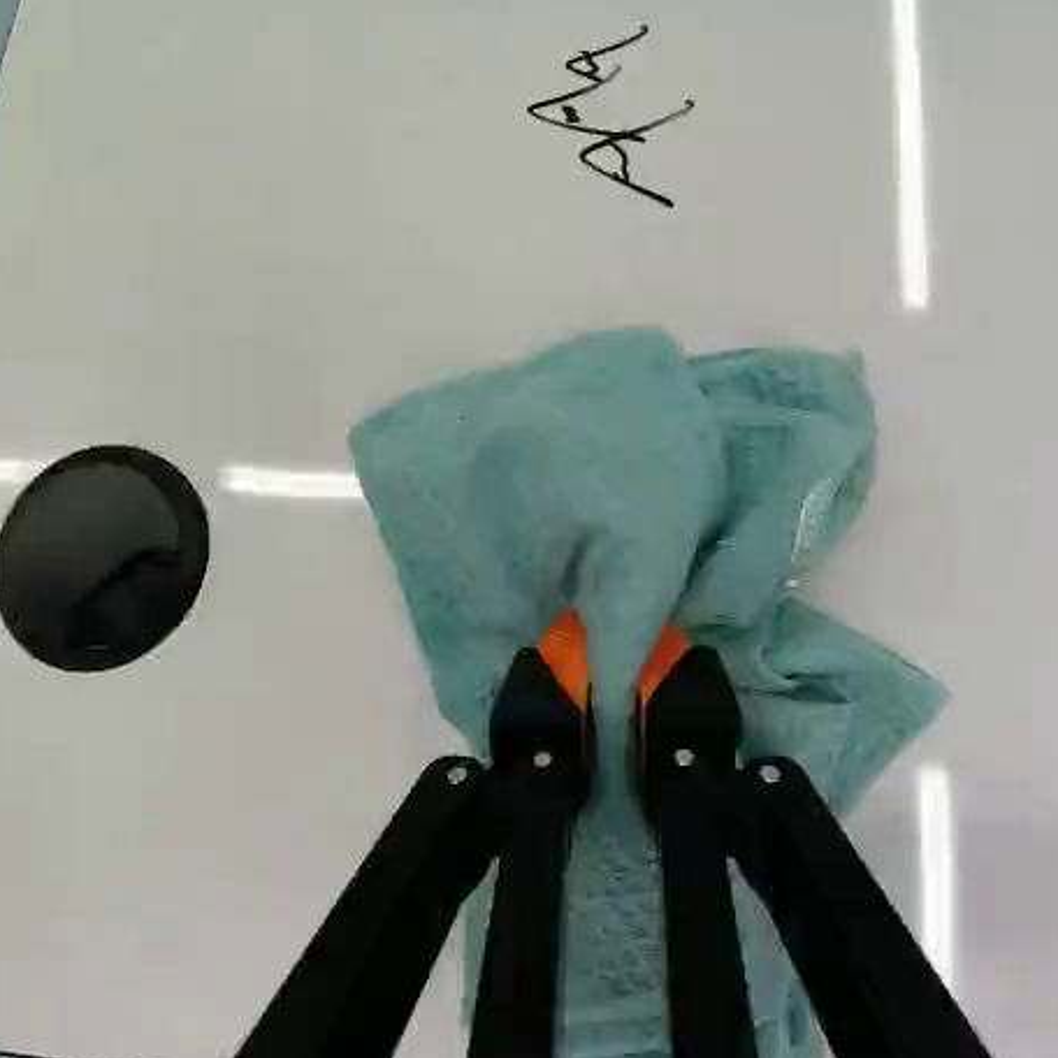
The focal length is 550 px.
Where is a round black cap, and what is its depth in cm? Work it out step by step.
Position in the image: (103, 558)
Edges: (100, 446), (100, 671)
Size in pixels = 671 − 446 = 225 px
Real size ≈ 9.1 cm
Depth = focal length × real size / size in pixels = 550 × 9.1 / 225 = 22.2 cm
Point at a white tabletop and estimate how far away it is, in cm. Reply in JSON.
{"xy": [193, 843], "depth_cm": 20.2}
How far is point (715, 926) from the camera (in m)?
0.093
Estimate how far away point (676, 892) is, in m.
0.097
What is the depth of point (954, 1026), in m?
0.079
